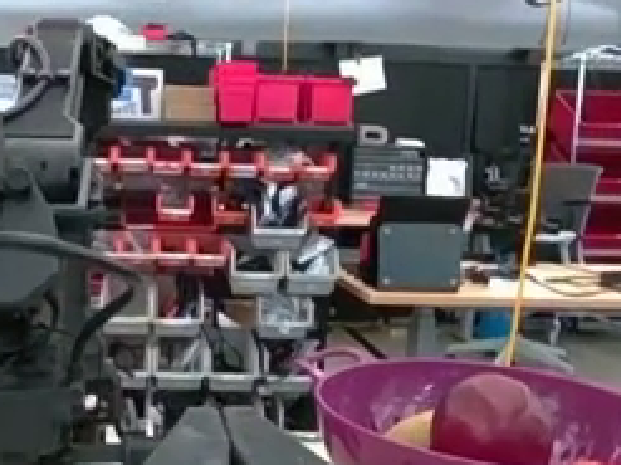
Prompt: depth of the spot at pixel <66, 315>
Report lengths in meters. Round it.
Response: Approximately 0.4 m.

Prompt: How far back from the lens is the spot at pixel <225, 31> in meters? Round it.
Response: Its depth is about 5.5 m.

Prompt: Estimate how far from the lens the spot at pixel <287, 167> is. Report lengths in meters. Round it.
Response: Roughly 2.4 m from the viewpoint.

Prompt: Which is nearer to the camera, would you say: the spot at pixel <89, 61> or the spot at pixel <592, 300>?
Response: Pretty sure it's the spot at pixel <89, 61>.

